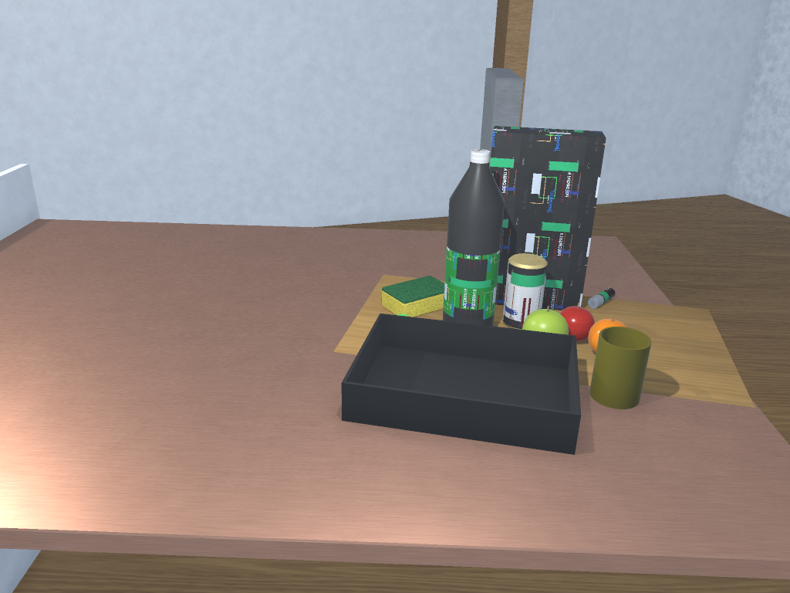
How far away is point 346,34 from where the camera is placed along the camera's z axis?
3.793m

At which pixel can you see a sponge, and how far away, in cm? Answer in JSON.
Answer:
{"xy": [414, 296], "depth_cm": 119.4}

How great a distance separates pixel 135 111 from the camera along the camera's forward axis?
360.8 cm

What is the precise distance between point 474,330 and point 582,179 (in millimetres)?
333

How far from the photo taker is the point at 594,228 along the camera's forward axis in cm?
429.6

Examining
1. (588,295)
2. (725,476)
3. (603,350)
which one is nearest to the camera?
(725,476)

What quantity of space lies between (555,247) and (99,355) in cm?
78.9

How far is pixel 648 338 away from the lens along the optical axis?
3.084 ft

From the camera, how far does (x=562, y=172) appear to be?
114.2 cm

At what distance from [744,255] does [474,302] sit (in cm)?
338.7

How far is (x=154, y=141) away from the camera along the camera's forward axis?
3699 millimetres

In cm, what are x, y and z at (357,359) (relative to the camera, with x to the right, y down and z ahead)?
(-5.3, 8.9, 94.0)

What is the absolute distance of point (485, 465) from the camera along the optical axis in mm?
828

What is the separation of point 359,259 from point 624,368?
0.696m

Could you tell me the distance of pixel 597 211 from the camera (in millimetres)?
4627

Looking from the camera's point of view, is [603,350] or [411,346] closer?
[603,350]

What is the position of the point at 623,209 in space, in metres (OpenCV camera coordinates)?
(1.607, -0.610, 4.692)

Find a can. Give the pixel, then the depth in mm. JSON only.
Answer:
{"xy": [524, 288], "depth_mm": 1129}

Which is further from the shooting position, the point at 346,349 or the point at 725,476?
the point at 346,349
